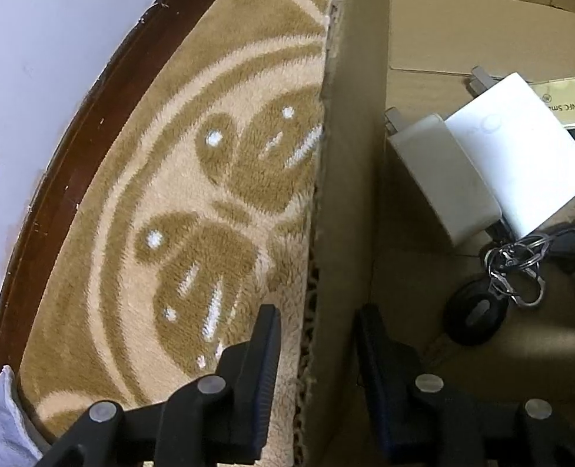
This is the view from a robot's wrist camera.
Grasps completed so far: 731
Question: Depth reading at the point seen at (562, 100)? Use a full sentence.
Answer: Seen from the camera, the point seen at (562, 100) lies at a depth of 139 millimetres.

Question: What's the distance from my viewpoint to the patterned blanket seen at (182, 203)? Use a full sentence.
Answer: The image puts the patterned blanket seen at (182, 203) at a depth of 222 millimetres.

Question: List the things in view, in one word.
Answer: Assorted

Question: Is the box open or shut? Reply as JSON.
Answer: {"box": "open"}

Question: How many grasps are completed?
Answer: So far, 731 grasps have been completed.

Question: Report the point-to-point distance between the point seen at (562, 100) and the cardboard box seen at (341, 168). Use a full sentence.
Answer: In the real scene, the point seen at (562, 100) and the cardboard box seen at (341, 168) are separated by 146 millimetres, point to point.

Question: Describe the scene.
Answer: A brown cardboard box stands on a tan and cream patterned fabric, with its side wall running down the middle of the view. Inside it are two white plug-like blocks and some keys on a ring with a dark round fob. Black gripper fingers reach in from the bottom edge, one on each side of the box wall.

